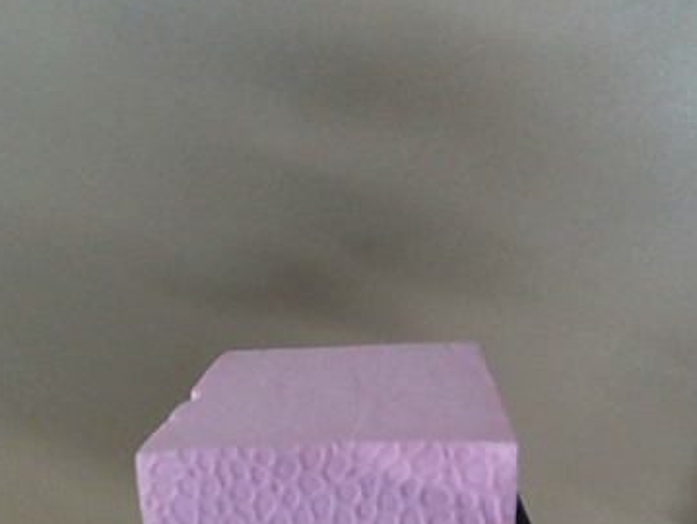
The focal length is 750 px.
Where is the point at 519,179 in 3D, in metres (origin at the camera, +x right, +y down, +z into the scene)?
(0.074, -0.036, 0.322)

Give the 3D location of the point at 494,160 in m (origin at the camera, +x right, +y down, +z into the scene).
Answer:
(0.064, -0.045, 0.323)

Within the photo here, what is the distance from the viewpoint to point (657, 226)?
0.31m

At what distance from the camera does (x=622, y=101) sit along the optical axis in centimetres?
30.2

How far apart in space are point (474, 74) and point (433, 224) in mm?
68

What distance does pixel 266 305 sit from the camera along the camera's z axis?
0.37 metres

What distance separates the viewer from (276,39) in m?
0.34

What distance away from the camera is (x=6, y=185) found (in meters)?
0.40

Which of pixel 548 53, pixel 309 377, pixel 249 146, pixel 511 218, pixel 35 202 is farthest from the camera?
pixel 35 202

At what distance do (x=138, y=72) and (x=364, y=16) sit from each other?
0.375 feet

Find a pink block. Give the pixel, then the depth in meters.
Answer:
[336, 474], 0.120 meters

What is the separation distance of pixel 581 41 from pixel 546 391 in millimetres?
156

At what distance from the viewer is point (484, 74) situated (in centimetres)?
31.5

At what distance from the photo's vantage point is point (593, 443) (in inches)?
13.46

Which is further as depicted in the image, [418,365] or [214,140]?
[214,140]

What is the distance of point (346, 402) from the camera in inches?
5.52

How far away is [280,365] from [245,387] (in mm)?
14

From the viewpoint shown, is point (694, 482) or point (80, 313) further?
point (80, 313)
